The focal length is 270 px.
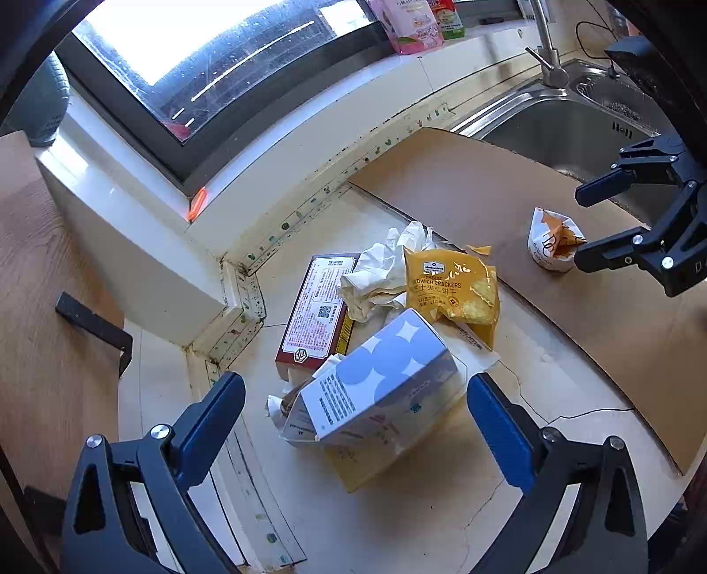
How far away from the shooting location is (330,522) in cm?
16.9

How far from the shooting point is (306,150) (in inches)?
12.86

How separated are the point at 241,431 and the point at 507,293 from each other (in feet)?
0.95

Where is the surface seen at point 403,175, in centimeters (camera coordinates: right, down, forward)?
(6.4, -15.6, 31.4)

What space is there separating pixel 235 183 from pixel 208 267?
4.48 inches

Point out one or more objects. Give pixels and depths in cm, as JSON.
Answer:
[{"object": "pale desk", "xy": [441, 508], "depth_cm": 14.4}]

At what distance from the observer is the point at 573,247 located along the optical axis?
0.15 metres

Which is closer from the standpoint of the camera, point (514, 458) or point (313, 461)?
point (514, 458)

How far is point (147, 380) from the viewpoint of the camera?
0.21 meters

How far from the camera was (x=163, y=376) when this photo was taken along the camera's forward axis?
0.765 ft

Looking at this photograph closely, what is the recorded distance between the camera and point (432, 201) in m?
0.27

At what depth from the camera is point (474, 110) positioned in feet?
1.12

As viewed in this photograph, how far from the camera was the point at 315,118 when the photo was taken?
0.30 metres

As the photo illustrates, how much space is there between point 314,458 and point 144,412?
0.531 ft

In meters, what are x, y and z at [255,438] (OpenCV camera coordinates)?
(-0.099, 0.142, 0.240)

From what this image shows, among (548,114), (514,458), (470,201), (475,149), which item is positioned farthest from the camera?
(548,114)

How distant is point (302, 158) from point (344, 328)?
0.805 ft

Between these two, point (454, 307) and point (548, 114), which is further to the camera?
point (548, 114)
